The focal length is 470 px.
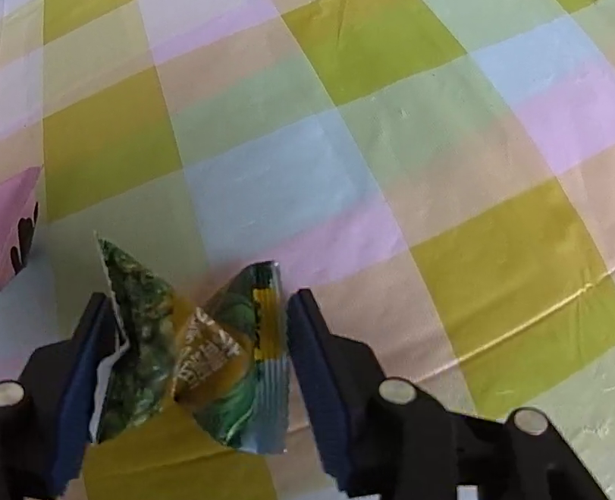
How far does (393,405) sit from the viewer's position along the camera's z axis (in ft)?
0.260

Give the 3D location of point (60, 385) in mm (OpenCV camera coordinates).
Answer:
(-43, 26, 73)

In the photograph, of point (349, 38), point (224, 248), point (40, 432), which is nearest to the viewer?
point (40, 432)

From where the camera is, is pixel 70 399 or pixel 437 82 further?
pixel 437 82

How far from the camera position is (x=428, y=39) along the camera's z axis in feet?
0.531

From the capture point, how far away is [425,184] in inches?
5.63

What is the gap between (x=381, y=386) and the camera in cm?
8.4

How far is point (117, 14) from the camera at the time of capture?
0.637 ft

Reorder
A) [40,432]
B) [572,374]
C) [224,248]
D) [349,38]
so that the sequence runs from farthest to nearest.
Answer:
[349,38] > [224,248] > [572,374] > [40,432]

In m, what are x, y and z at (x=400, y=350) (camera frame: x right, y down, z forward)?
(0.026, 0.028, 0.126)

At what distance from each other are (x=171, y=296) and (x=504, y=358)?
91 millimetres

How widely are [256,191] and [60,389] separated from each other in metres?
0.093

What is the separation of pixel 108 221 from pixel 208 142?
0.045 m

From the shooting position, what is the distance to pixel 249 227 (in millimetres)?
145

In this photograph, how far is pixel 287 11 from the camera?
0.580 feet

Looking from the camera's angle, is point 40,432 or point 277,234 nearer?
point 40,432

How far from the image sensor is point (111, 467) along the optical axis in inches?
4.76

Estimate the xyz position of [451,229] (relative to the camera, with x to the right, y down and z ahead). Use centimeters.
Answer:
(4.4, -0.5, 13.7)

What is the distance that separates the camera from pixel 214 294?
13.8 cm

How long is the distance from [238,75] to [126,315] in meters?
0.110

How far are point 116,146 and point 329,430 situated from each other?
133 mm

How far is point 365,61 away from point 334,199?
0.188 ft

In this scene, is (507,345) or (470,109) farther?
(470,109)
